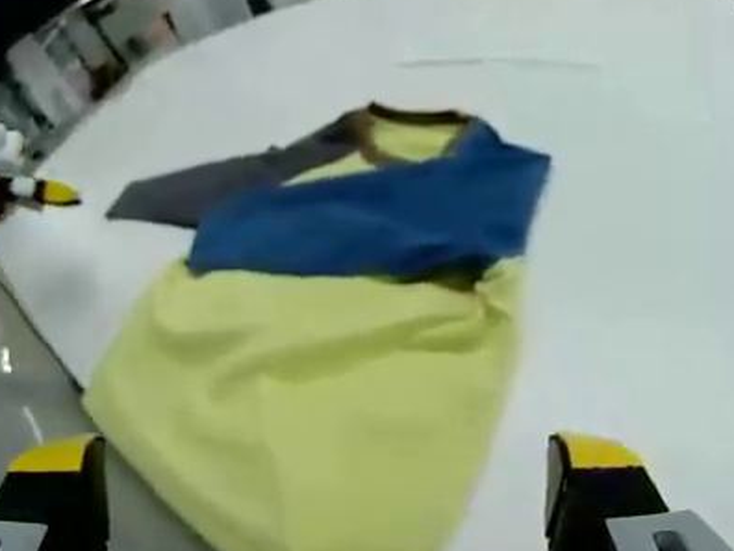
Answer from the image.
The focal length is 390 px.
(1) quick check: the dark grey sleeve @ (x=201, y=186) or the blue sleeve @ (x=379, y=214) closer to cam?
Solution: The blue sleeve.
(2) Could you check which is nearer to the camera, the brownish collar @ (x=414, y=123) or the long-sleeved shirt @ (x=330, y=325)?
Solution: The long-sleeved shirt.
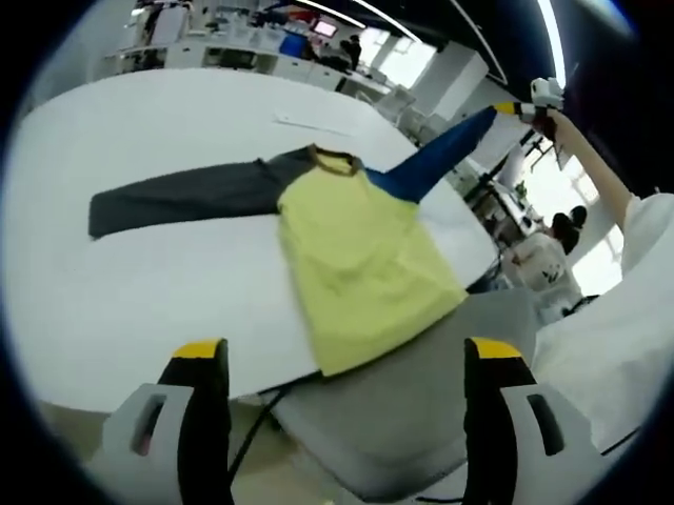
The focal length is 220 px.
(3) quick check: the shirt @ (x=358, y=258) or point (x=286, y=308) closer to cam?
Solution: Point (x=286, y=308).
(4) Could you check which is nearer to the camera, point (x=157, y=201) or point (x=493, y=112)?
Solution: Point (x=157, y=201).
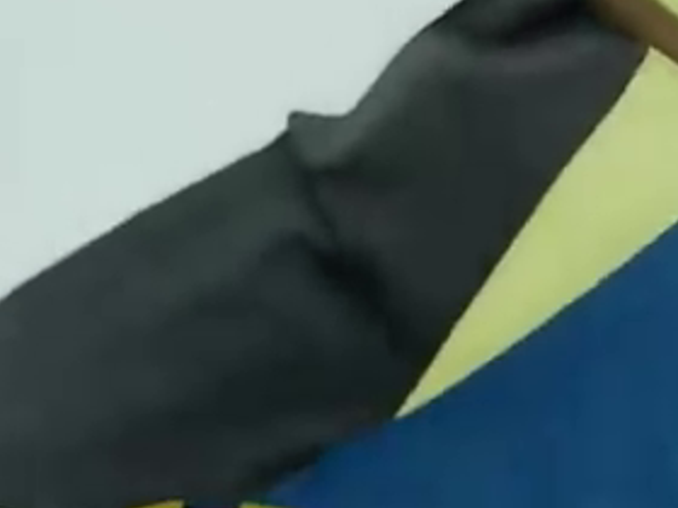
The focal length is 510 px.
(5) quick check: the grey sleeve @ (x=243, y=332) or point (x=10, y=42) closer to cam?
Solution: The grey sleeve @ (x=243, y=332).
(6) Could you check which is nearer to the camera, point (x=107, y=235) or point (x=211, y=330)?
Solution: Point (x=211, y=330).
